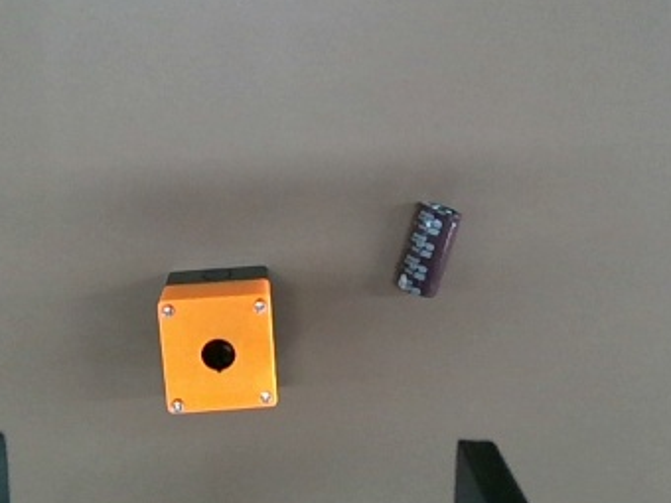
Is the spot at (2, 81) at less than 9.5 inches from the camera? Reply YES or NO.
NO
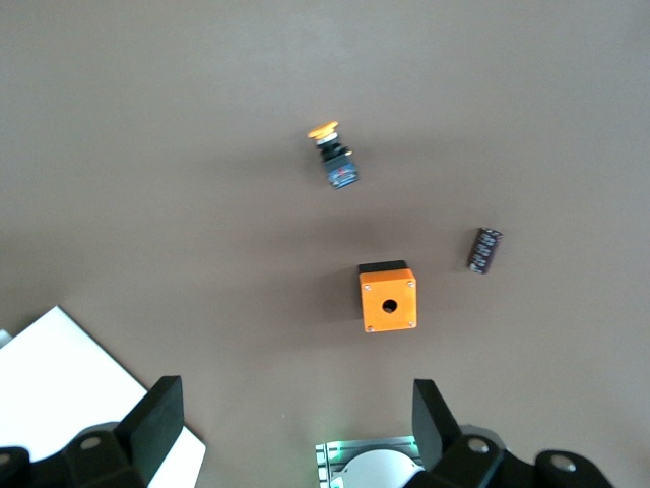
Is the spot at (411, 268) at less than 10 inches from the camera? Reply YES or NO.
NO
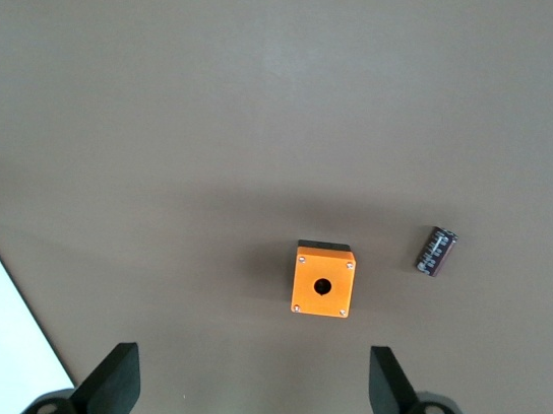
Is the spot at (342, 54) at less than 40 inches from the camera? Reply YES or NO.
YES
